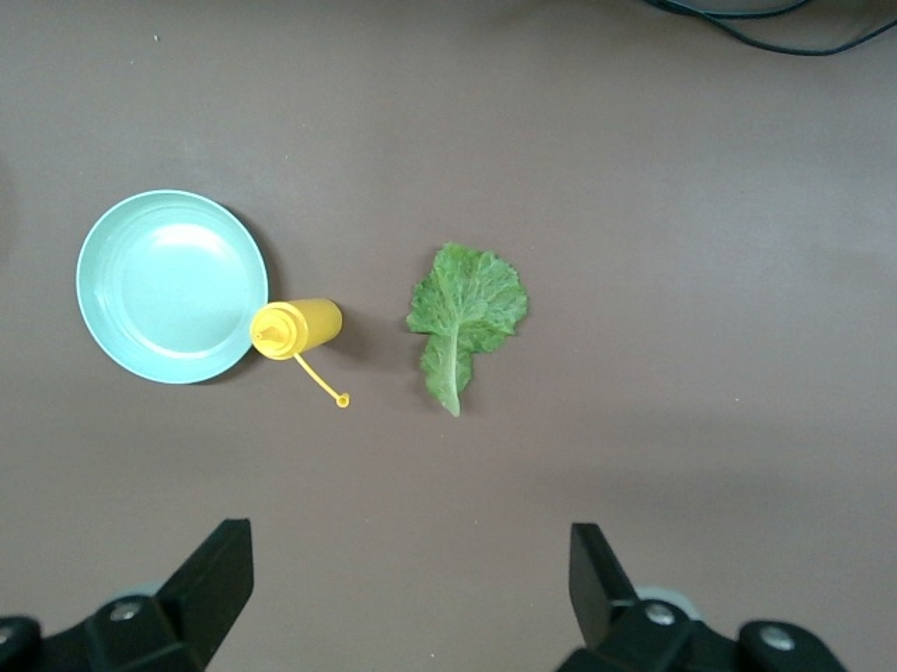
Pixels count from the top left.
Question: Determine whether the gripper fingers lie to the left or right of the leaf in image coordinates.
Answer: Left.

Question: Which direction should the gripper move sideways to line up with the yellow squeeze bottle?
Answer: Left.

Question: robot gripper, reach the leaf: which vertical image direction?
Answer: Up.

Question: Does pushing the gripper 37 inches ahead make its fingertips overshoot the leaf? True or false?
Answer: True.

